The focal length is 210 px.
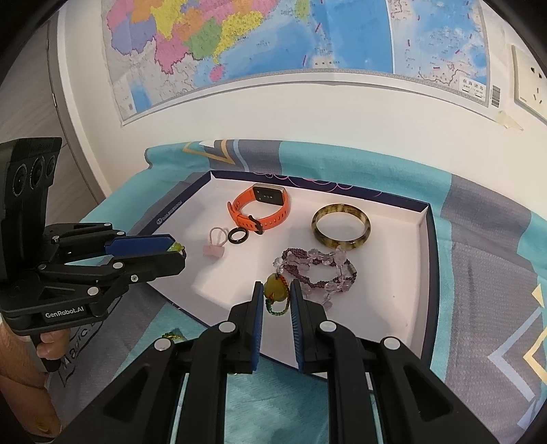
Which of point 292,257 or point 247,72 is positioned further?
point 247,72

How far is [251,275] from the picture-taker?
0.614ft

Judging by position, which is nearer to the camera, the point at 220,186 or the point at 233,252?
the point at 233,252

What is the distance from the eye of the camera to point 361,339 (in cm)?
7.2

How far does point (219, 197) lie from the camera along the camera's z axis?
0.285 meters

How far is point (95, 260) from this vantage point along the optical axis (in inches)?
9.25

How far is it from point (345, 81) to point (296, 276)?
0.797 ft

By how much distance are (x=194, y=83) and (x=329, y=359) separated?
44.5 cm

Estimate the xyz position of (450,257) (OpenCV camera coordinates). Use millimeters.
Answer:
(179, 22, 159)

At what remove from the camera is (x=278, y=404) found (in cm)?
10.7

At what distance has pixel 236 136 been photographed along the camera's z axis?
1.133 feet

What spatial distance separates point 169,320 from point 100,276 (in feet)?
0.310

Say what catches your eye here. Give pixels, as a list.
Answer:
- beaded cord (276,290)

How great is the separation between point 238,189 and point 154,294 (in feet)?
0.580

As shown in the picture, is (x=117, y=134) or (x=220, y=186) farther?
(x=117, y=134)

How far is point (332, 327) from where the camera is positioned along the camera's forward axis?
0.254ft

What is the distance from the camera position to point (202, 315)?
16.3 centimetres

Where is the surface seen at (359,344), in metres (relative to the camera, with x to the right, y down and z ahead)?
(0.033, 0.042, 0.068)
